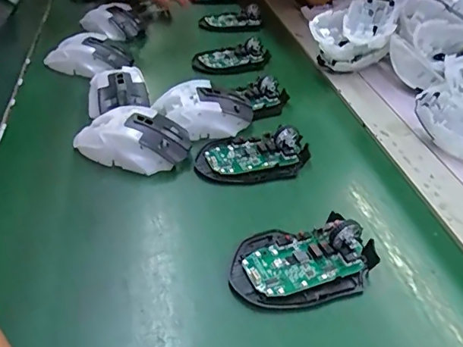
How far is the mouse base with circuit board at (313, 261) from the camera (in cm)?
34.0
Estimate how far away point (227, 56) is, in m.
0.59
